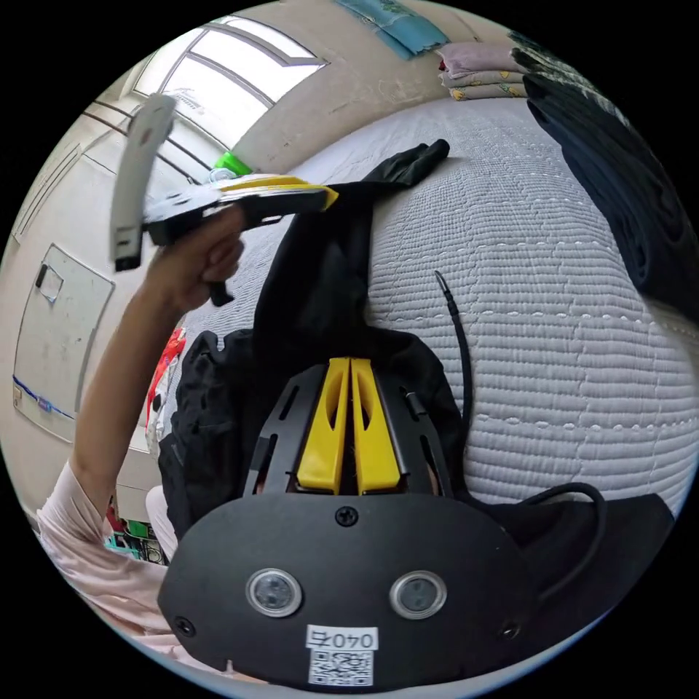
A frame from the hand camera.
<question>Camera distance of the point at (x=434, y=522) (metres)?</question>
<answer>Approx. 0.040 m</answer>
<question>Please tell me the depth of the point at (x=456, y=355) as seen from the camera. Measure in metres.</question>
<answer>Approx. 0.140 m</answer>
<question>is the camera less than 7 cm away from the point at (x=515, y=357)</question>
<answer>No</answer>
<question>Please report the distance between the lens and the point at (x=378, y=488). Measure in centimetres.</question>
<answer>Approx. 5.7 cm</answer>
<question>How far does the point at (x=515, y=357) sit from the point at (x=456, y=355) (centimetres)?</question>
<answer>Approx. 4.4 cm</answer>
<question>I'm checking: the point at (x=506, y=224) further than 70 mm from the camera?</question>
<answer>Yes</answer>
